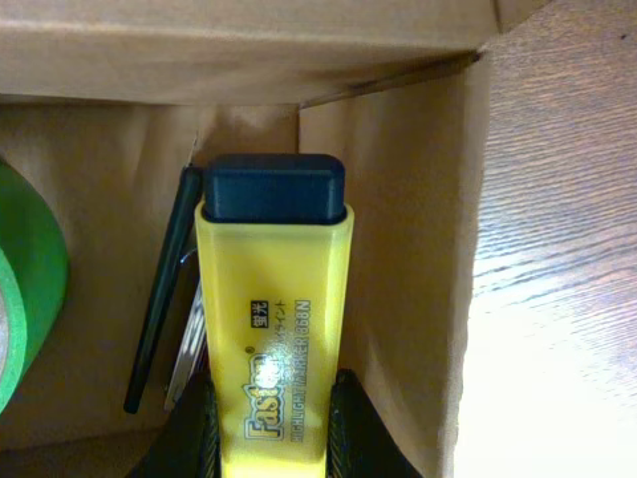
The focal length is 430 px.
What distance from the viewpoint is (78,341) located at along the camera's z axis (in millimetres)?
155

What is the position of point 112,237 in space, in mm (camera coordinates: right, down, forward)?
(-76, -1, 151)

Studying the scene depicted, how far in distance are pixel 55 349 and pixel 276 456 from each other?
112 mm

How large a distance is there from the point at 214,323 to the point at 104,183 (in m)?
0.10

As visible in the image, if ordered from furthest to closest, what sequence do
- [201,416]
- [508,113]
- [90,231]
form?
[508,113], [90,231], [201,416]

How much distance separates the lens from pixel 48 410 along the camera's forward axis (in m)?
0.16

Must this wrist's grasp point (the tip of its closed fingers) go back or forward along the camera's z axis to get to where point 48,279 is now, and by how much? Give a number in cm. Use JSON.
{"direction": "forward", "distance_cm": 3.3}

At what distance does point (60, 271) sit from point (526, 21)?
0.21 meters

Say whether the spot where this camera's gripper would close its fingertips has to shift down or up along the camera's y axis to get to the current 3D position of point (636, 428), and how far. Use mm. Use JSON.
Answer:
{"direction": "down", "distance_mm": 77}

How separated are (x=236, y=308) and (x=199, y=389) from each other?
19 millimetres

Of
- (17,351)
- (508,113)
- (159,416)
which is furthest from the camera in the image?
(508,113)

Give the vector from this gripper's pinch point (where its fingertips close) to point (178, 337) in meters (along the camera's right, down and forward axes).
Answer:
(-0.046, 0.005, 0.072)

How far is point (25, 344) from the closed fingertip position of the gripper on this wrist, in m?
0.07

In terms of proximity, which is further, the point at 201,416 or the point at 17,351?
the point at 17,351

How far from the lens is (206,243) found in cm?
7.2

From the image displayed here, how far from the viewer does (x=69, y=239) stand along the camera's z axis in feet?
0.48

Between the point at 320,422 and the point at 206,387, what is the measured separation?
0.078 ft

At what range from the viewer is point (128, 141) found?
0.15 meters

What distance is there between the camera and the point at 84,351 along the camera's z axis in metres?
0.16

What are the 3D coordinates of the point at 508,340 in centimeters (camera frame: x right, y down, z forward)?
(9.4, 5.1, 22.2)

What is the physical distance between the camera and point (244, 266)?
7.3cm

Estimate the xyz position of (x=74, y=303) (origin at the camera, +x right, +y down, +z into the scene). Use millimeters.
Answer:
(-91, 24, 152)

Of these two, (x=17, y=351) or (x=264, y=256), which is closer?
(x=264, y=256)

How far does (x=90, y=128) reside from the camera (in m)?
0.14

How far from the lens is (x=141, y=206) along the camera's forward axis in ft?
0.50
